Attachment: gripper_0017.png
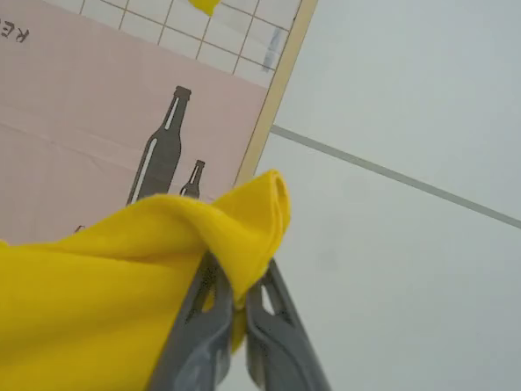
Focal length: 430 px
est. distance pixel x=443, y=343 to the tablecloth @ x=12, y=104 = 0.85 m.
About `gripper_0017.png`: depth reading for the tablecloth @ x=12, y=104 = 0.53 m.
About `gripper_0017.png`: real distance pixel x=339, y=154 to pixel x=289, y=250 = 0.19 m.
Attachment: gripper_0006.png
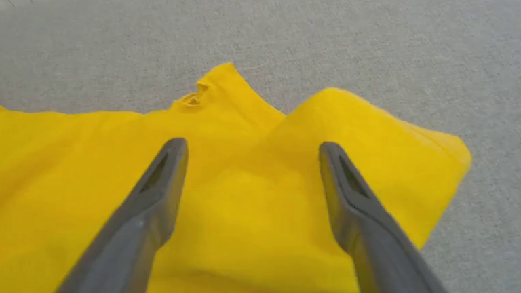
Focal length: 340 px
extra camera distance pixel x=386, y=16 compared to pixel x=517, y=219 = 0.09 m.
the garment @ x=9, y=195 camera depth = 0.18 m.
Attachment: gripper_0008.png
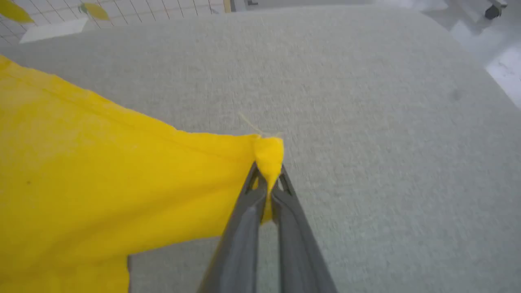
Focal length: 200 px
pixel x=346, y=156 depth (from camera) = 0.15 m.
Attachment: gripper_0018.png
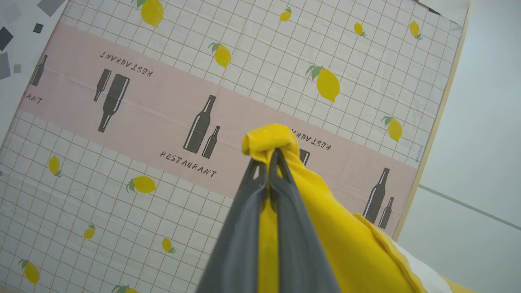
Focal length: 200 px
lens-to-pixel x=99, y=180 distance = 0.61 m.
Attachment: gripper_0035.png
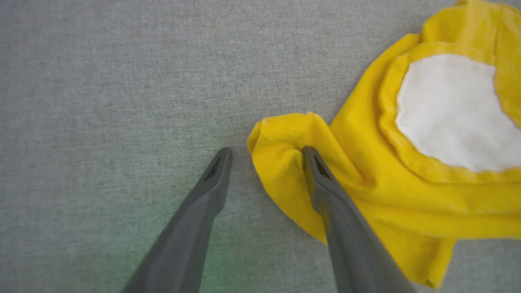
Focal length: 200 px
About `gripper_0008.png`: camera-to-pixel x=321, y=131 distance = 0.16 m.
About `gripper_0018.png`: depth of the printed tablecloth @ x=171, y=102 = 0.62 m.
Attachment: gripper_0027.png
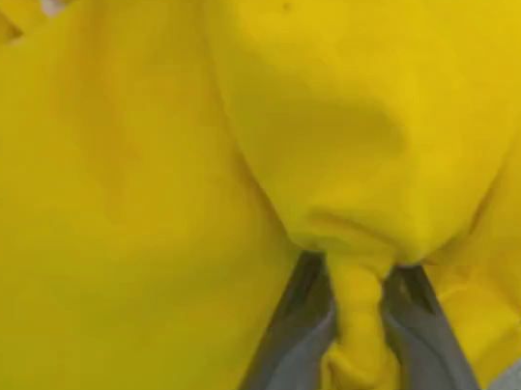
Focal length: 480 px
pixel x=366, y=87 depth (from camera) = 0.08 m.
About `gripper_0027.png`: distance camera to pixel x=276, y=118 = 0.09 m.
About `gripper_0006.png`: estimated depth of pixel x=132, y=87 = 0.23 m.
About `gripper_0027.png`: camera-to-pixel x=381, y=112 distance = 0.08 m.
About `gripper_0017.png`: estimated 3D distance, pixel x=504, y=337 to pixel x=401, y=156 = 0.42 m.
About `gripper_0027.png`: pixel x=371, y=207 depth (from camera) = 0.08 m.
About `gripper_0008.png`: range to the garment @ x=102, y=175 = 0.14 m.
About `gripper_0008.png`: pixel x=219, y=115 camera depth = 0.17 m.
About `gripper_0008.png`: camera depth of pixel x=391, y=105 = 0.18 m.
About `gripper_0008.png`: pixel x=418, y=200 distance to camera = 0.14 m.
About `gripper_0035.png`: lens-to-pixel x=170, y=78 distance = 0.11 m.
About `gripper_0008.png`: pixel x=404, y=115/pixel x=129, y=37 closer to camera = Pixel x=404, y=115.
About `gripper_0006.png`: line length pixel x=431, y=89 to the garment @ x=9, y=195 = 0.27 m.
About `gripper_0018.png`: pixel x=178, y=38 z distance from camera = 0.63 m.
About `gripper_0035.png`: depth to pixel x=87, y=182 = 0.10 m.
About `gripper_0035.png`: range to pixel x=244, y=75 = 0.11 m.
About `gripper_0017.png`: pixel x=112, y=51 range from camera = 0.54 m.
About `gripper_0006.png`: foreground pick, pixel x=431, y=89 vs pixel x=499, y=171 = Pixel x=499, y=171.
